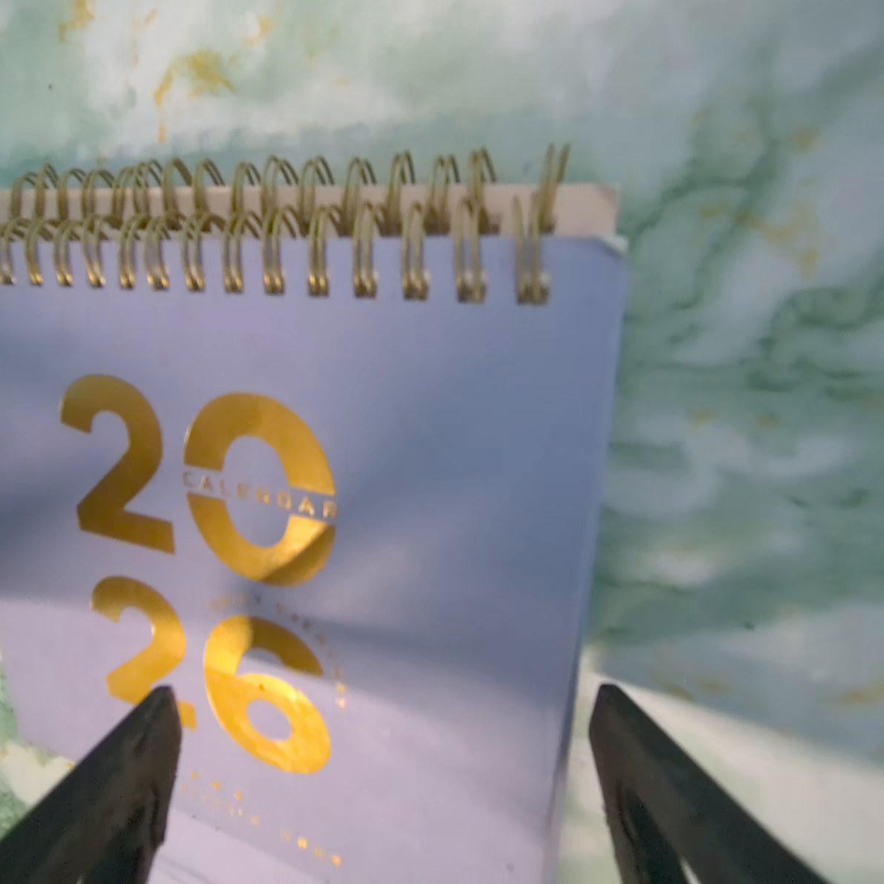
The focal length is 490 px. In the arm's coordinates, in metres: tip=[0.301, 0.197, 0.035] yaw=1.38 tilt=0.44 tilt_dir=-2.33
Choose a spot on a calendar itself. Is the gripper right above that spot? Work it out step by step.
Calendar itself: at (278, 381)
Spot straight below the gripper: (374, 714)
Error right in the image ~ -0.018 m
Error up in the image ~ 0.060 m
Image right, in the arm's axes = (cos(yaw), sin(yaw)) = (cos(1.38), sin(1.38)) = (0.190, 0.982)
Image up, in the arm's axes = (-sin(yaw), cos(yaw)) = (-0.982, 0.190)
Move = error right * image right + error up * image up = -0.018 * (0.190, 0.982) + 0.060 * (-0.982, 0.190) = (-0.062, -0.006) m
New position = tip + move = (0.301, 0.197) + (-0.062, -0.006) = (0.239, 0.191) m
Distance to move = sqrt((-0.062)**2 + (-0.006)**2) = 0.062 m
Lined up (within 0.02 m)? 0.062 >= 0.02, so no
